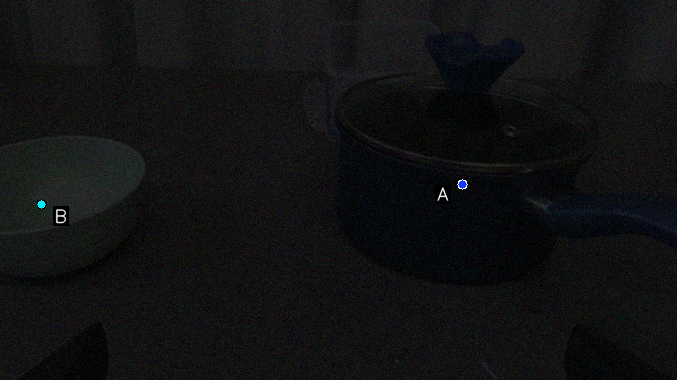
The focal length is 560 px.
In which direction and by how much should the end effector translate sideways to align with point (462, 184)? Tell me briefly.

Should be 9.4 cm right.

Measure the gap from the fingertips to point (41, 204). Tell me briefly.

37.7 cm, roughly.

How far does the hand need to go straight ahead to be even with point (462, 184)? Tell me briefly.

Point (462, 184): 20.6 cm.

